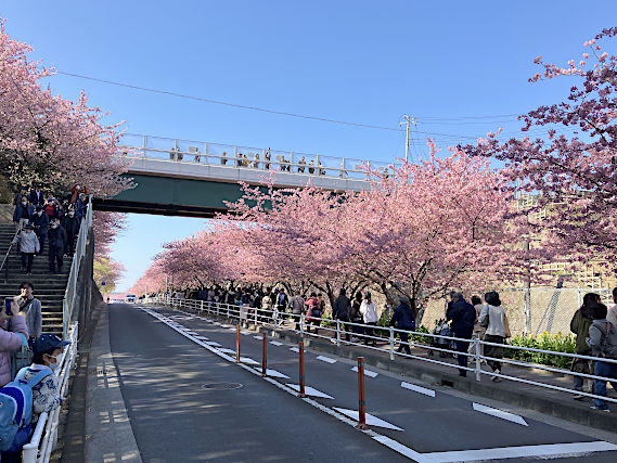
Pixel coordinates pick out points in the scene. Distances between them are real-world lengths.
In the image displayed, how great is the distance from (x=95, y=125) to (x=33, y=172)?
5683mm

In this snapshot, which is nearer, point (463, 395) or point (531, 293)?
point (463, 395)

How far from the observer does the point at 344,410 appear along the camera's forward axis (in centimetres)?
816

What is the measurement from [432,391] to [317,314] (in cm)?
1079

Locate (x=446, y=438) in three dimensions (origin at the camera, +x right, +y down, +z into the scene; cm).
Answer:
(177, 266, 669)

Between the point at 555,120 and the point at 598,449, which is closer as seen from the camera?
the point at 598,449

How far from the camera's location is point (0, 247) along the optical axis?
1958cm

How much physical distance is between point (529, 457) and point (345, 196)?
2402cm

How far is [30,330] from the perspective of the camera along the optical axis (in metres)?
9.22

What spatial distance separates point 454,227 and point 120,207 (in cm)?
2770

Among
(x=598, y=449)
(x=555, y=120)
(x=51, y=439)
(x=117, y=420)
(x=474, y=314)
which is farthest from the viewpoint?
(x=474, y=314)

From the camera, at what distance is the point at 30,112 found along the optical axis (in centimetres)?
2622

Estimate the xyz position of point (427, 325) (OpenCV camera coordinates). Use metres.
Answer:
(7.63, 6.03, 33.26)

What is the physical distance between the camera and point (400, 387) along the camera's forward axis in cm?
1056

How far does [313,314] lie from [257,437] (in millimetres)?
14218

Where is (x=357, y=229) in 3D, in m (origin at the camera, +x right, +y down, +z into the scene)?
(1.89, -0.08, 20.10)

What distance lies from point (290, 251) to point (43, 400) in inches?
788

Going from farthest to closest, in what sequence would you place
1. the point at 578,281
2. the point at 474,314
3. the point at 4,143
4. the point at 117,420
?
the point at 578,281, the point at 4,143, the point at 474,314, the point at 117,420

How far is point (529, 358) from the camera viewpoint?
550 inches

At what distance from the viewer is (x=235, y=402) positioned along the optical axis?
8.64 metres

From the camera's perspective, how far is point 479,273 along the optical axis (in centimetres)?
1656

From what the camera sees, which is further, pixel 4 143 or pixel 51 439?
pixel 4 143

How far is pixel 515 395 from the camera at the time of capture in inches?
354
